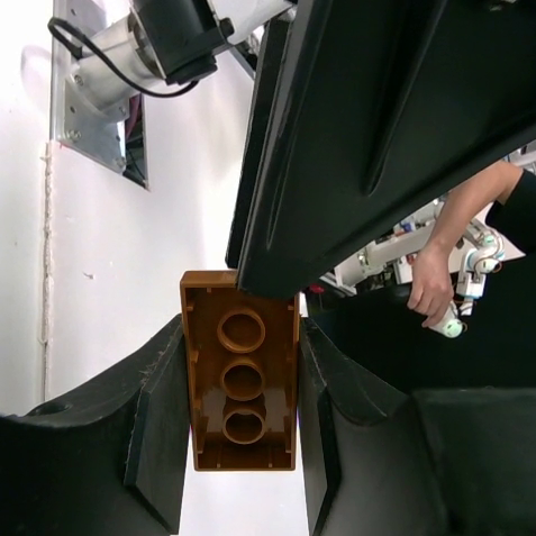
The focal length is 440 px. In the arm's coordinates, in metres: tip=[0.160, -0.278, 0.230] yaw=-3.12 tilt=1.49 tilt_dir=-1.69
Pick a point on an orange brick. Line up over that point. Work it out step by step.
Orange brick: at (242, 388)
Going straight down, the gripper lands: left of the picture
Gap right in the picture ≈ -0.005 m, after correcting for the viewing angle (in raw pixels, the point is right of the landing spot)
Gap up in the picture ≈ -0.023 m
Picture right, in the arm's axes = (cos(yaw), sin(yaw)) = (cos(-3.12), sin(-3.12)) = (-1.000, -0.022)
Picture up, in the arm's axes = (-sin(yaw), cos(yaw)) = (0.022, -1.000)
Move = gap right × picture right + gap up × picture up = -0.005 × (-1.000, -0.022) + (-0.023) × (0.022, -1.000) = (0.004, 0.023) m
Goal = tip + move = (0.160, -0.278) + (0.004, 0.023) = (0.164, -0.255) m
Distance to move = √(0.004² + 0.023²) = 0.023 m
Lined up to begin with (within 0.02 m)? 0.023 ≥ 0.02, so no
